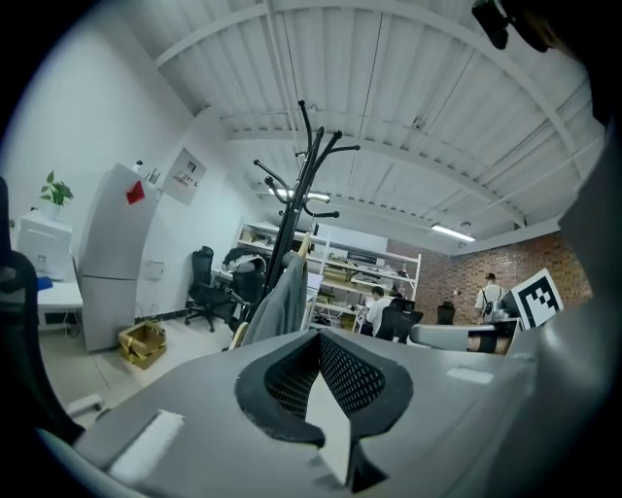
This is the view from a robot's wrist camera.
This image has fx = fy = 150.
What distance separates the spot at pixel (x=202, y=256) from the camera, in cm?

The depth is 189.8 cm.

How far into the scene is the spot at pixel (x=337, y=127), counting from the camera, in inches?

About 57.3 in.

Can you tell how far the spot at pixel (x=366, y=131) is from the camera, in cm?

I'd say 139.7 cm.

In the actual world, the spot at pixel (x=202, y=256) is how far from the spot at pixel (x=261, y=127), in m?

About 2.057 m apart.

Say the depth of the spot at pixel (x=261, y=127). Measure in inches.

It's roughly 64.4 in from the lens.

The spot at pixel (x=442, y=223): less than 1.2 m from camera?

no

